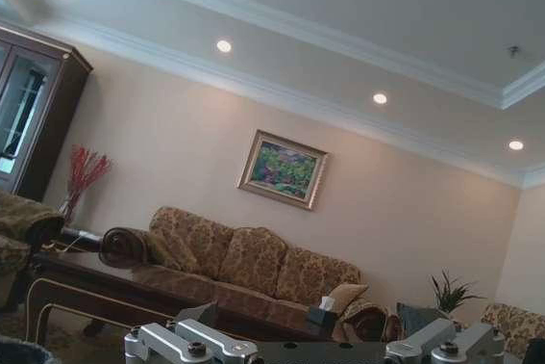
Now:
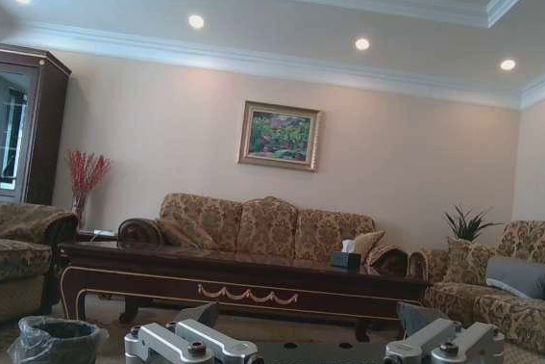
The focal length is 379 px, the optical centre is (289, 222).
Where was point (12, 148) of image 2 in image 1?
[17, 133]
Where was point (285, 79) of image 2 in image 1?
[300, 116]
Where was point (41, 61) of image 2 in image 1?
[66, 55]
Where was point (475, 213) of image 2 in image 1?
[461, 282]
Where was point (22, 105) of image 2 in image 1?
[38, 92]
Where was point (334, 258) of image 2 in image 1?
[310, 313]
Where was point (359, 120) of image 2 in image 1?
[363, 169]
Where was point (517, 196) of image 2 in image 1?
[505, 273]
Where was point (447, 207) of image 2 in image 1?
[434, 271]
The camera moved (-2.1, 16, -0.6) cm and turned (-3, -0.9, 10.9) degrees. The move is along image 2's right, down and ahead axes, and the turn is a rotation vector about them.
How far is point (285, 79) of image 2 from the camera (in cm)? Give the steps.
Match in image 1: (300, 116)
Lens distortion: small
Without the rotation = (300, 116) rotated by (3, 0.9, -10.9) degrees = (284, 94)
Disparity in y = 94 - 79 = 15 px
Pixels from centre = 94 - 222 = -128 px
Depth = (focal length × move down - pixels from centre × move ahead) / disparity = (379 × 16 - (-128) × (-0.6)) / 15 = (6064 - 76.8) / 15 = 5987.2 / 15 = 399.1 cm
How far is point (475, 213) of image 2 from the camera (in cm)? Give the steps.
Match in image 1: (461, 282)
Lens distortion: small
Without the rotation = (461, 282) rotated by (3, 0.9, -10.9) degrees = (474, 228)
Disparity in y = 228 - 213 = 15 px
Pixels from centre = 228 - 222 = 6 px
Depth = (focal length × move down - pixels from centre × move ahead) / disparity = (379 × 16 - 6 × (-0.6)) / 15 = (6064 - (-3.6)) / 15 = 6067.6 / 15 = 404.5 cm
